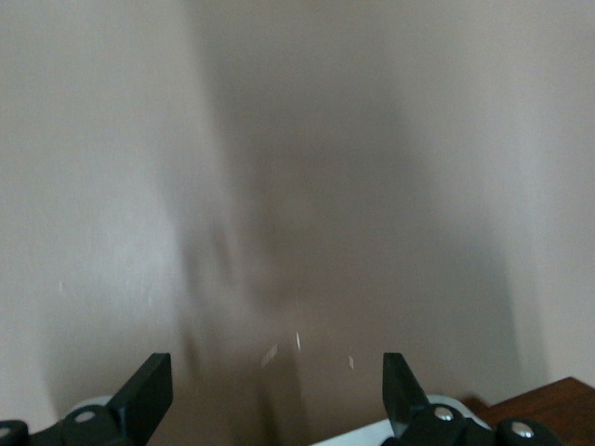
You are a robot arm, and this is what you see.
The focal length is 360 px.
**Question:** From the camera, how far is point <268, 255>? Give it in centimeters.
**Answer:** Approx. 26.6 centimetres.

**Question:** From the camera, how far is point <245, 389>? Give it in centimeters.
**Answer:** Approx. 27.1 centimetres.

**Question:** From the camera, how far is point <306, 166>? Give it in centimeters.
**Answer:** Approx. 26.6 centimetres.

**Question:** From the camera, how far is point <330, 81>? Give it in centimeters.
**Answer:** Approx. 26.4 centimetres.

